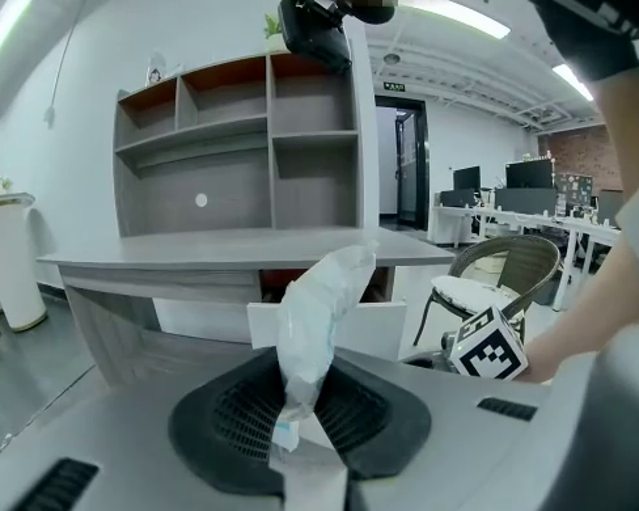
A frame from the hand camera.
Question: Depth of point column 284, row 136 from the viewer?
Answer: Estimated at 54.2 cm.

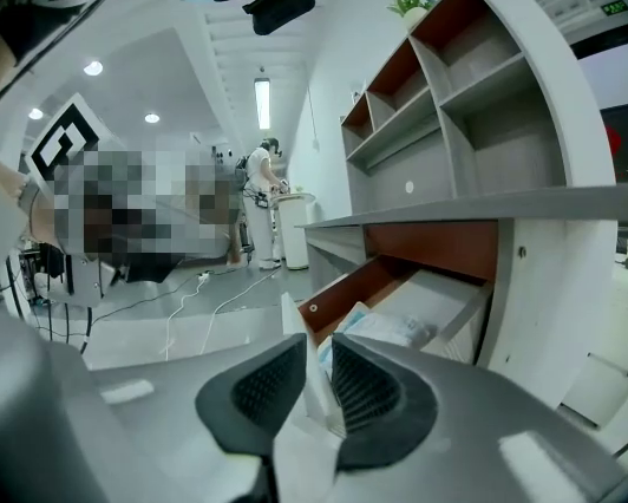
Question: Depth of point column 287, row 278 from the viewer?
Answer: Estimated at 162.2 cm.

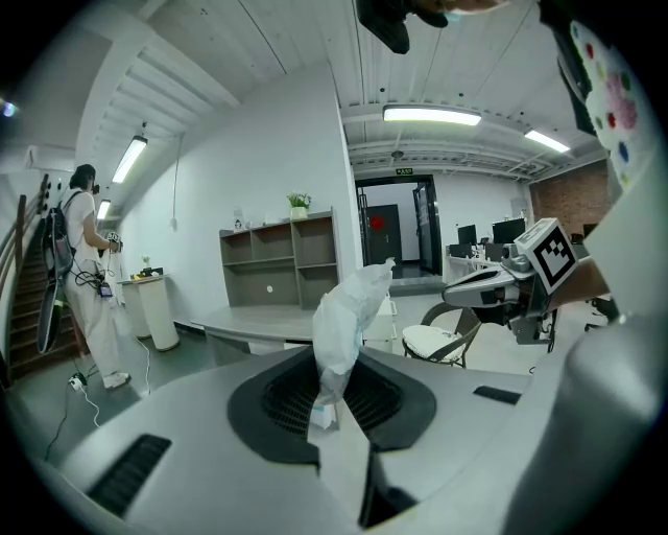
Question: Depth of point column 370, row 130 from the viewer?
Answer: Estimated at 203.4 cm.

